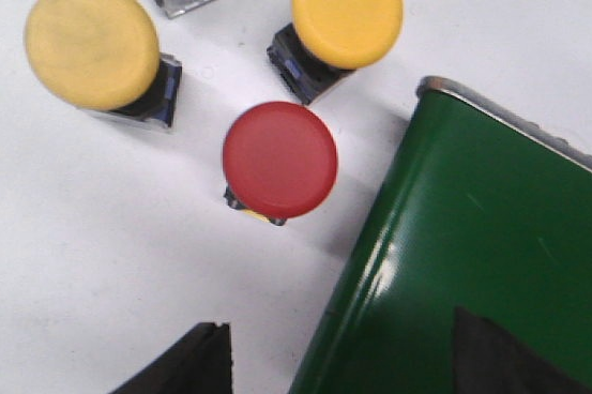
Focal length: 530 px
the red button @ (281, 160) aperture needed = 3.8 cm.
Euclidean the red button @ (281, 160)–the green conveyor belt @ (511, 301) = 10.1 cm.
